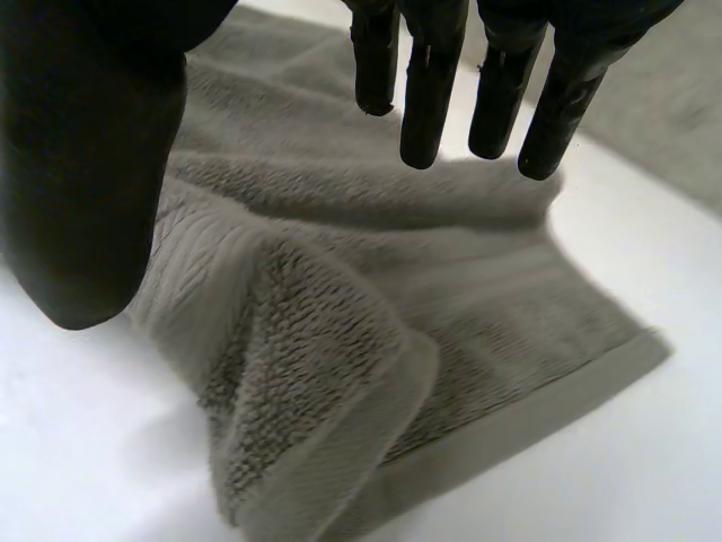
Prompt: Does point <650, 86> fall at a range of less than 9 inches from the camera? True or false?
Response: False

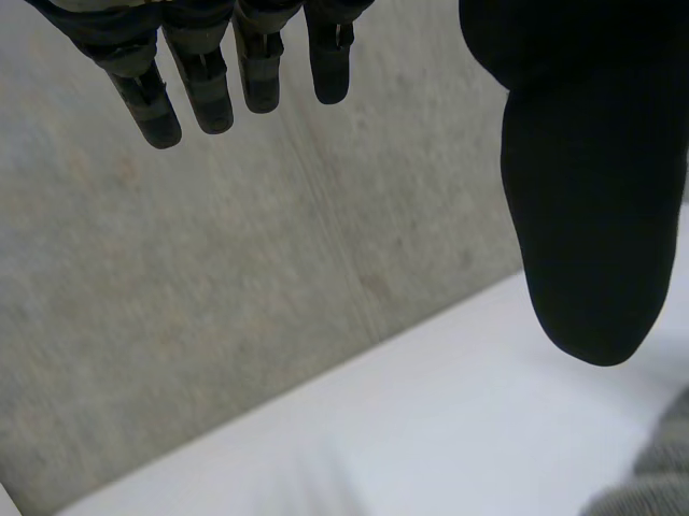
Prompt: Does point <446, 264> fall at a range of less than 15 inches from the camera? True or false?
Response: False

